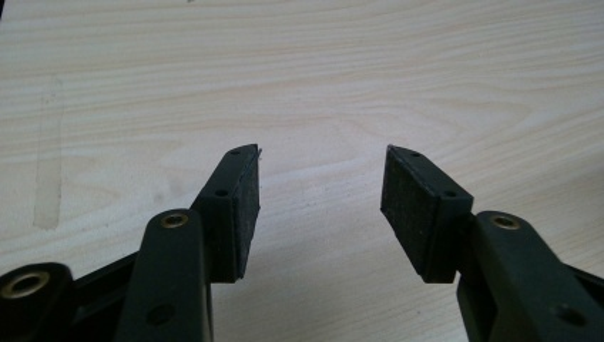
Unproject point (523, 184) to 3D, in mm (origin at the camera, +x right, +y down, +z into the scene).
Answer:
(120, 7, 166)

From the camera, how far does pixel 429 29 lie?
226 mm

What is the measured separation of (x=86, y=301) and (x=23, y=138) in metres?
0.125

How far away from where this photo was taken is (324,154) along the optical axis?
0.160 meters

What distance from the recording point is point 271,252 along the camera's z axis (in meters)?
0.131

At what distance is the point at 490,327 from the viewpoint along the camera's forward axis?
2.49 inches

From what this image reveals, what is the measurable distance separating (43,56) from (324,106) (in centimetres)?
15.7

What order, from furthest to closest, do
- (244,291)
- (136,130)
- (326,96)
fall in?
(326,96)
(136,130)
(244,291)

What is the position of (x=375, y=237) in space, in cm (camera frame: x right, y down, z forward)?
(3.3, 3.0, 14.1)

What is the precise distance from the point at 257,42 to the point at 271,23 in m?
0.022

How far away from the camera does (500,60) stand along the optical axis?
0.717ft

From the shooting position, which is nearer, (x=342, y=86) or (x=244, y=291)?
(x=244, y=291)

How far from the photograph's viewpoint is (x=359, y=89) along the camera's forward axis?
0.186 metres

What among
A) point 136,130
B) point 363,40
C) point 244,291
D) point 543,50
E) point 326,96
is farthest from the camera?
point 543,50

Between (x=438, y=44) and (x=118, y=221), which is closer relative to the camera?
(x=118, y=221)

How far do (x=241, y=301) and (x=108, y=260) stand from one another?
0.181 ft

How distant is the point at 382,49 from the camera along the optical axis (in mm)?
208

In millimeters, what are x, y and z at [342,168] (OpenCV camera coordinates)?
(21, -1, 157)

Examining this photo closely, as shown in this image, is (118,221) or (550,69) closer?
(118,221)

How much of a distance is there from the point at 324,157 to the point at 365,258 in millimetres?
54

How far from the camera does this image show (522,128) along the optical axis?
18.7cm

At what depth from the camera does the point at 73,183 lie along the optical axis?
0.446 ft

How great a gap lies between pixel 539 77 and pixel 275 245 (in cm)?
21.8
